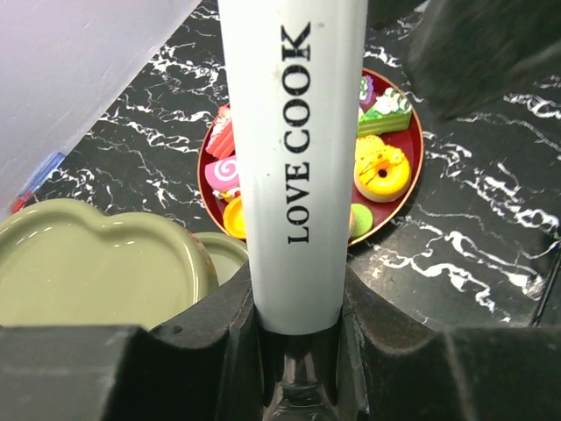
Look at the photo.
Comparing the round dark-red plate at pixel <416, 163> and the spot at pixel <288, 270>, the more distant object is the round dark-red plate at pixel <416, 163>.
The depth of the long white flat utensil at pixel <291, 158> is 2.8 inches.
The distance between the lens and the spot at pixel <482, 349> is 1.2 inches.
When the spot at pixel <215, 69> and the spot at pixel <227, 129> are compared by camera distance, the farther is the spot at pixel <215, 69>.
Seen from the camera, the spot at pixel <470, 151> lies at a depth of 18.4 inches.
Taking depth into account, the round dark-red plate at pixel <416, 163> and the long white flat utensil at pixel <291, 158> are 16.7 inches apart.
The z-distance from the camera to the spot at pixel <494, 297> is 15.3 inches.
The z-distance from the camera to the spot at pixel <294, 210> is 3.0 inches.
